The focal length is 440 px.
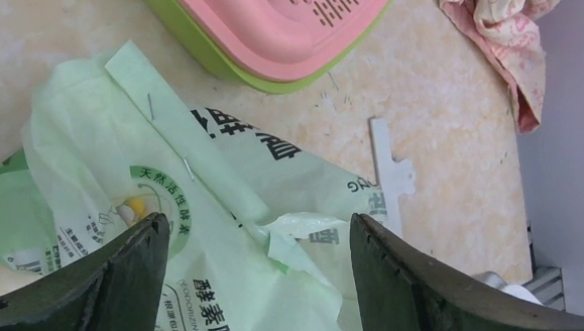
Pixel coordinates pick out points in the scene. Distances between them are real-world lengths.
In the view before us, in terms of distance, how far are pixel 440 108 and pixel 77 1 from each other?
46.6cm

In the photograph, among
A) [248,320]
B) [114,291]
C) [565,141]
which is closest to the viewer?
[114,291]

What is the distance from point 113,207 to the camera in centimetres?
19.2

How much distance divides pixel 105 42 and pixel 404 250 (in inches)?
12.89

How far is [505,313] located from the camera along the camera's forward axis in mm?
72

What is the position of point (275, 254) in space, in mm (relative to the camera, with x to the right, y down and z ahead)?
(-8, 44, 213)

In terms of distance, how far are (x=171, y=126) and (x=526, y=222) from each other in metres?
0.702

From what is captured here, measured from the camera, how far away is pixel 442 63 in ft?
2.031

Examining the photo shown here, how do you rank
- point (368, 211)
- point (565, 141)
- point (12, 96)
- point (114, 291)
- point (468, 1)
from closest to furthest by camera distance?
point (114, 291)
point (368, 211)
point (12, 96)
point (468, 1)
point (565, 141)

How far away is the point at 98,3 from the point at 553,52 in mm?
700

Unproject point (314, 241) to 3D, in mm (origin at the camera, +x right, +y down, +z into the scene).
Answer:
(11, 40, 232)

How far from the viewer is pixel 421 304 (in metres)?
0.087

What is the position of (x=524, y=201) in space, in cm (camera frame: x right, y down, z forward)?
(38.3, 5.9, 74.8)

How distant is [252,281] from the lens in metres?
0.215

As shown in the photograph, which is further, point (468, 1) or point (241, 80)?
point (468, 1)

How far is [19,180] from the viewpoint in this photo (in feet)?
0.871

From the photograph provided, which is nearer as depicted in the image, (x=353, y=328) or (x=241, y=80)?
(x=353, y=328)

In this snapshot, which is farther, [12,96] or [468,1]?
[468,1]

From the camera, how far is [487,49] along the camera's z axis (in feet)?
2.171

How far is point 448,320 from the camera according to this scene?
7.6 cm

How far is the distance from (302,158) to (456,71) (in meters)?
0.462

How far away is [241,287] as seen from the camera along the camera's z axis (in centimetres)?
21.2

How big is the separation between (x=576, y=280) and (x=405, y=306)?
81.9 cm
